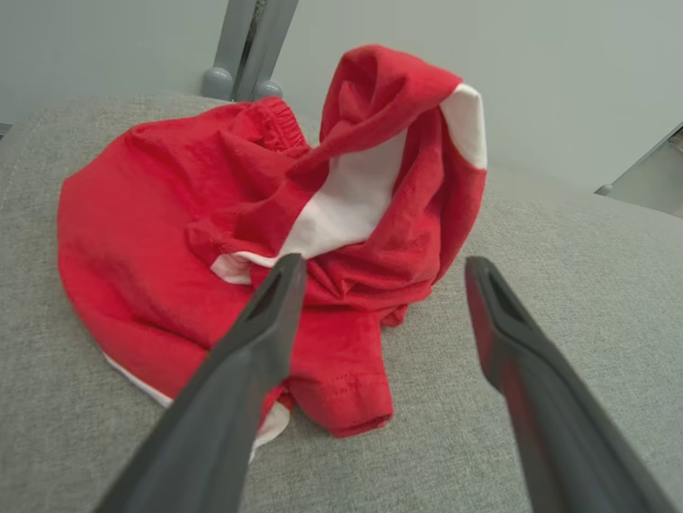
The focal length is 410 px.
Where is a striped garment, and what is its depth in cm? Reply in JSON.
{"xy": [171, 267], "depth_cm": 17.8}
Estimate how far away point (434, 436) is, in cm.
20.0
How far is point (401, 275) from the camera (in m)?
0.189
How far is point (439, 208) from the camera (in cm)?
18.4
